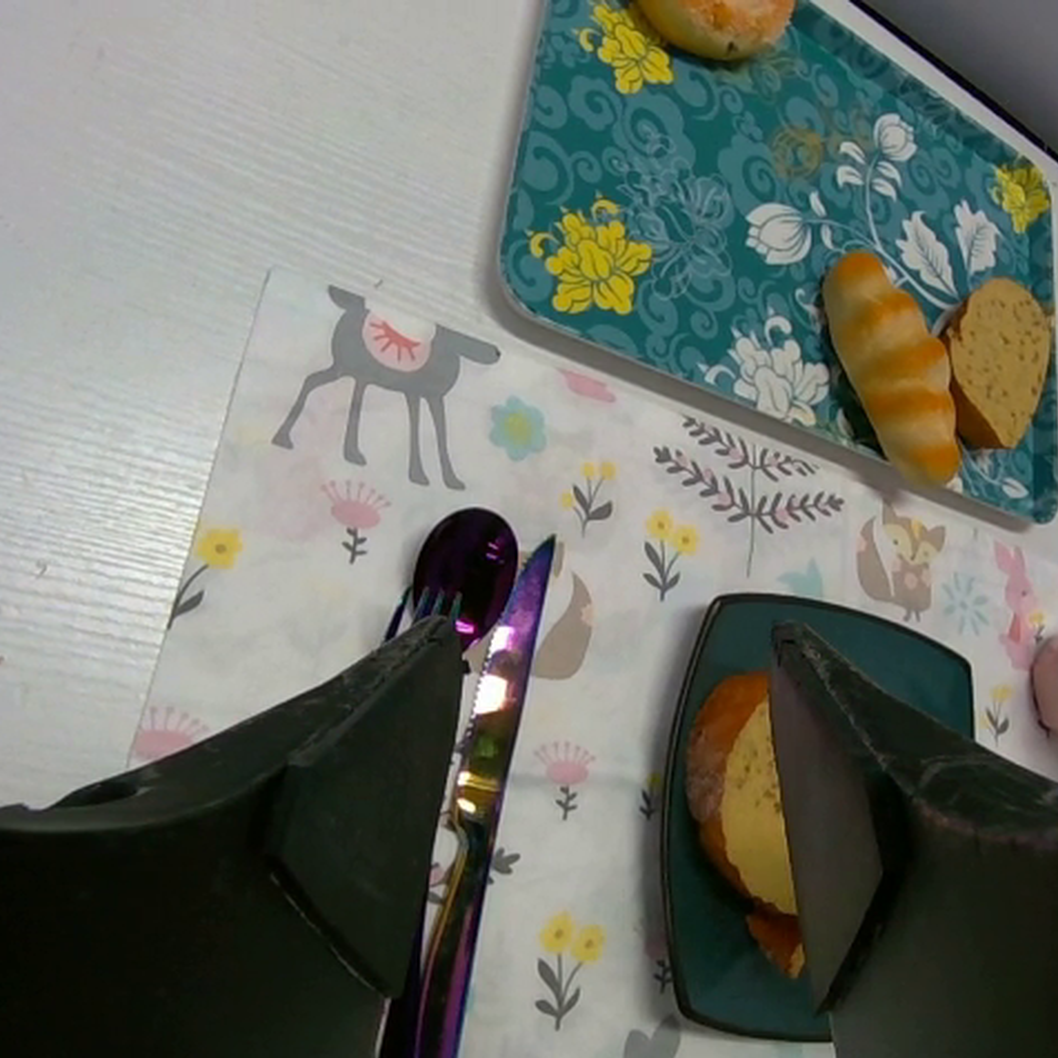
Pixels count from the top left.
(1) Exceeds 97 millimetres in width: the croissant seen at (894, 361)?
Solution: Nope.
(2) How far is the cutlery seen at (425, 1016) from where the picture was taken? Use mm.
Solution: 299 millimetres.
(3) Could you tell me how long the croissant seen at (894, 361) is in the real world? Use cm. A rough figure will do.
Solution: 13 centimetres.
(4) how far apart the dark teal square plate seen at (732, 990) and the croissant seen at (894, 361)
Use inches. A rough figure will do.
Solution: 12 inches.
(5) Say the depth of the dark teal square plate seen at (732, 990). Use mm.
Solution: 344 millimetres.
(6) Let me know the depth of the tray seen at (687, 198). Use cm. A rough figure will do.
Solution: 44 centimetres.
